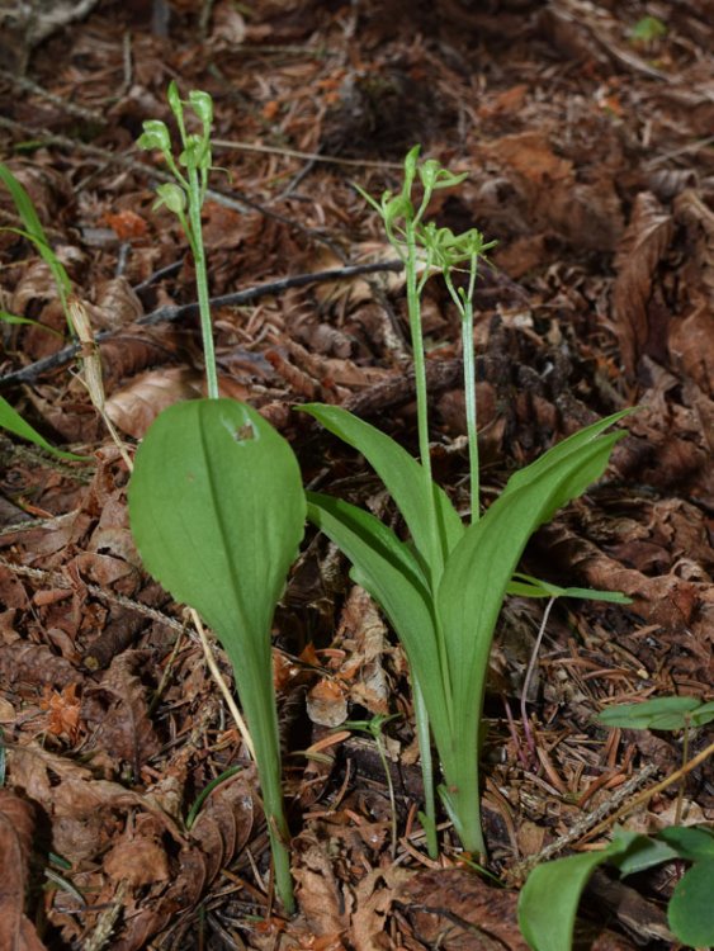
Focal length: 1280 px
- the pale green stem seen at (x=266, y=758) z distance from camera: 259 millimetres
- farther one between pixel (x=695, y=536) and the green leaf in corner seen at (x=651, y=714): pixel (x=695, y=536)
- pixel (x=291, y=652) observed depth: 317 millimetres
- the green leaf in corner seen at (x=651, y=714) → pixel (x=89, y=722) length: 126 millimetres
